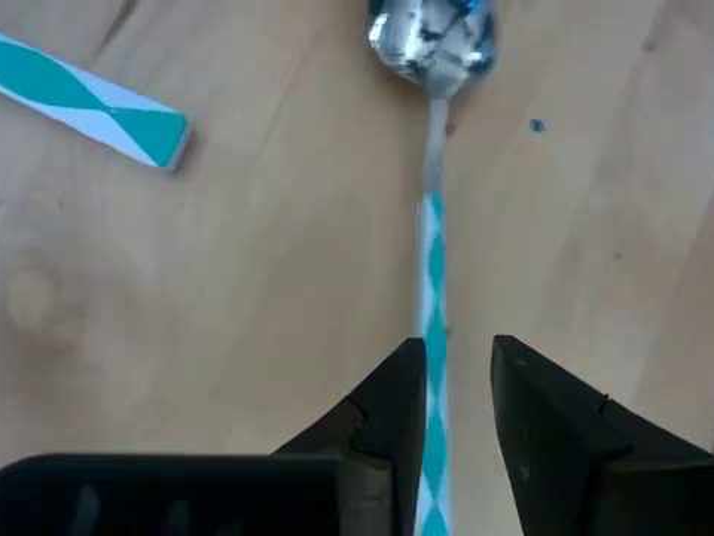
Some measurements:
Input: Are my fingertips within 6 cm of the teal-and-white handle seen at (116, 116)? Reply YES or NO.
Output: NO.
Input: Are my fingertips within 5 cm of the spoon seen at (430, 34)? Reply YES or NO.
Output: NO.
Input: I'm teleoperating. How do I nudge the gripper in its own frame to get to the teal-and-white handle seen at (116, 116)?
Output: 7.8 cm left / 5.1 cm up / 2.3 cm forward.
